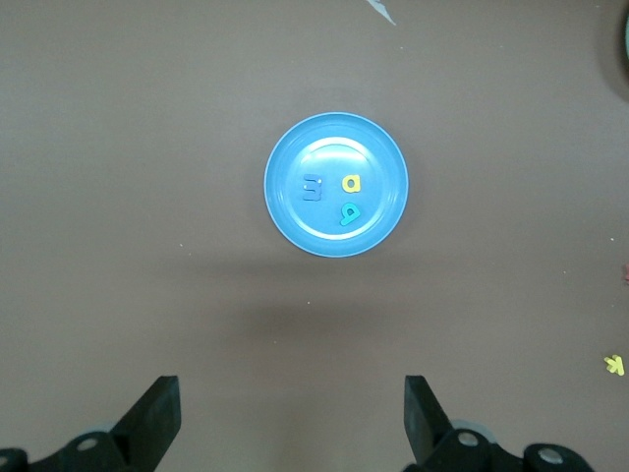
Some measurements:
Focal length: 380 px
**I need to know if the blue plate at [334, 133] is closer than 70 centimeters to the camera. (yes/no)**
Yes.

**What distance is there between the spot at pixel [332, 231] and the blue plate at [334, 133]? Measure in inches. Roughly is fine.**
About 5 inches.

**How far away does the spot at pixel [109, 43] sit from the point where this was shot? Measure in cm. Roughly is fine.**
About 51 centimeters.

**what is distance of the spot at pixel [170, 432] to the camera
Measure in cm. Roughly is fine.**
About 14 centimeters.

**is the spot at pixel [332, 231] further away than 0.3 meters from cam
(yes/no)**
Yes.

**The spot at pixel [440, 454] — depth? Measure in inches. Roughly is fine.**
About 4 inches.

